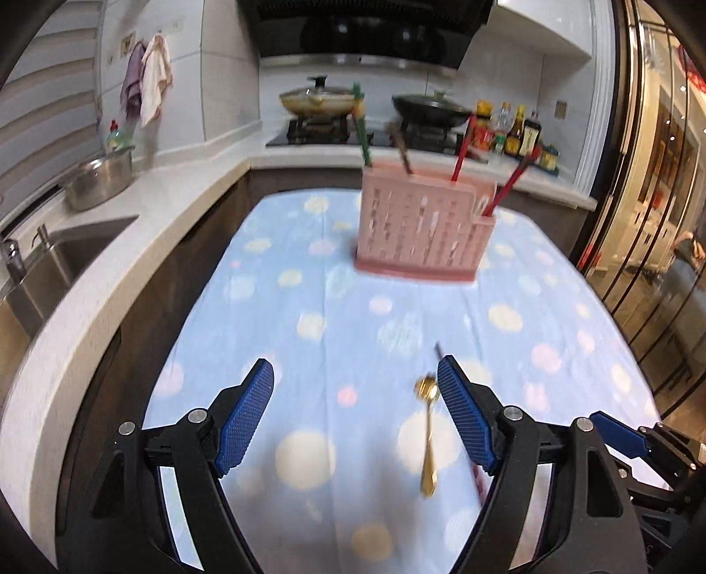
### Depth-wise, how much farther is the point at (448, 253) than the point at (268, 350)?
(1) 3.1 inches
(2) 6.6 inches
(1) 3.1 inches

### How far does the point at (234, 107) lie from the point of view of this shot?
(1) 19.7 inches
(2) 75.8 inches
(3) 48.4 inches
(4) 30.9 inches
(4) 30.9 inches

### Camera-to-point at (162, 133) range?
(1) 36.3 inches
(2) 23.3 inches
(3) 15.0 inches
(2) 23.3 inches

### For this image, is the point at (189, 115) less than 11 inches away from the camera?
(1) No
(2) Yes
(1) No

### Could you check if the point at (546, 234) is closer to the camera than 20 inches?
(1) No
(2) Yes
(1) No

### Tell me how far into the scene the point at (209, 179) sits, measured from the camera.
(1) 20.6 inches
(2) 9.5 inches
(1) 20.6 inches

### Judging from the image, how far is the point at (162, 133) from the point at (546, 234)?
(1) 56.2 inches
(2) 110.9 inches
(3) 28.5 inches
(1) 56.2 inches

